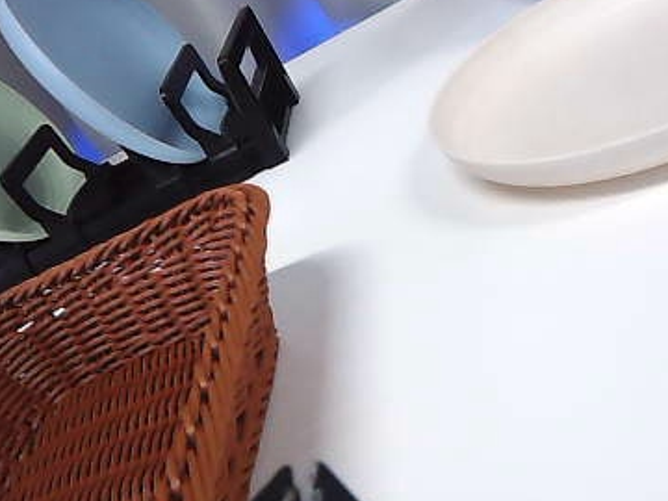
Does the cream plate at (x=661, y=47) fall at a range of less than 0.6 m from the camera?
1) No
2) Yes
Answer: 2)
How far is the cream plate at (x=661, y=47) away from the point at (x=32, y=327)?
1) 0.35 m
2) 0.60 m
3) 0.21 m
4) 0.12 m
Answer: 1)
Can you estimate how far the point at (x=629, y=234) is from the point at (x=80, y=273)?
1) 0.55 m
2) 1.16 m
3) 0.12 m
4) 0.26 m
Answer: 4)
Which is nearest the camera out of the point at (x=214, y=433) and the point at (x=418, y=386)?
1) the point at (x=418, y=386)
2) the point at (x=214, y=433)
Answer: 2)
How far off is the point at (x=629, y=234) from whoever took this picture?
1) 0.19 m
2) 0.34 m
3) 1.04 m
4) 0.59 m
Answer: 2)
